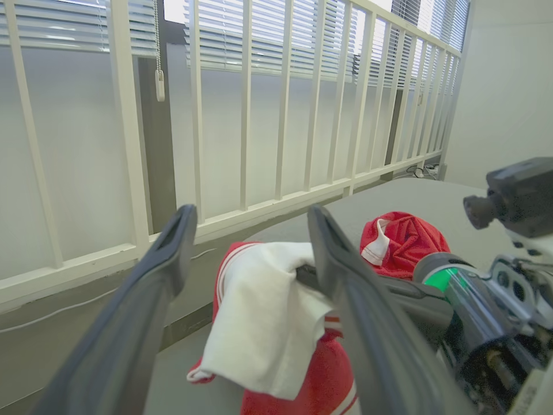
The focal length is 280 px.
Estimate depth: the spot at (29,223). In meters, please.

Approx. 0.703 m.

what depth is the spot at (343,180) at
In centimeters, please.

Approx. 150.4 cm.

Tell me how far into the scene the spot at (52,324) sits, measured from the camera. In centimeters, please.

Approx. 65.7 cm.

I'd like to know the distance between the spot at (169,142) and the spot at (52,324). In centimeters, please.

Approx. 61.6 cm.

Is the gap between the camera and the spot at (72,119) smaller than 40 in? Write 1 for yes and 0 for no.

1

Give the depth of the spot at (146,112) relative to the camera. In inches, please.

Approx. 32.4 in.

